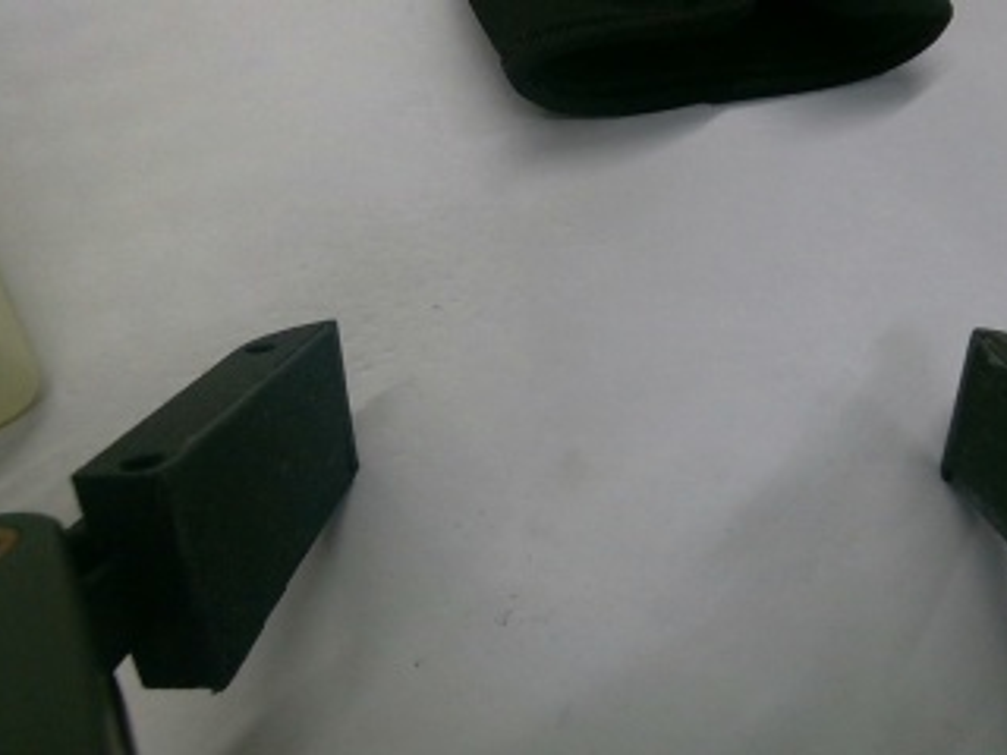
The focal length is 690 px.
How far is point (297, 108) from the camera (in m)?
0.131
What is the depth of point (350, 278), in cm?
11.3
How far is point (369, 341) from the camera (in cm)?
10.8
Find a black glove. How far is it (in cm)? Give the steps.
Position in the image: (599, 55)
Edges: (501, 58), (911, 58)
Size in the image = 911 - 501 = 410 px
Real size ≈ 8.4 cm
Distance from the camera = focal length * real size / size in the image = 690 * 8.4 / 410 = 14.1 cm
